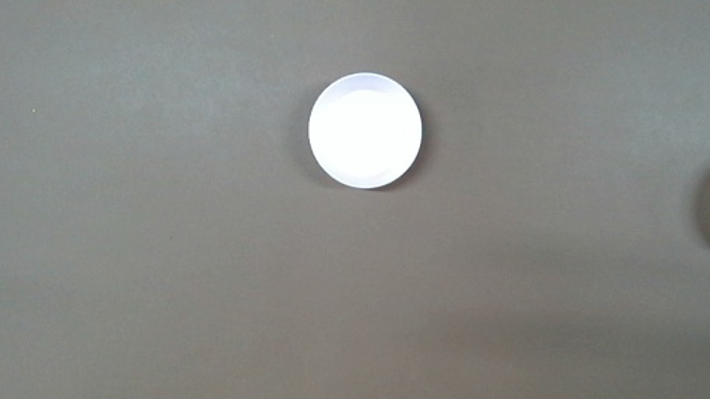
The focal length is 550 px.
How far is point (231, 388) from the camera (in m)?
0.68
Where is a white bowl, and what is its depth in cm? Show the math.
Location: (367, 119)
Edges: (364, 72), (364, 187)
Apparent size = 187 - 72 = 115 px
True size ≈ 12.2 cm
Distance = focal length * true size / apparent size = 550 * 12.2 / 115 = 58.3 cm
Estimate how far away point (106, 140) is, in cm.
62.7
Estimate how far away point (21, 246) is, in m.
0.65
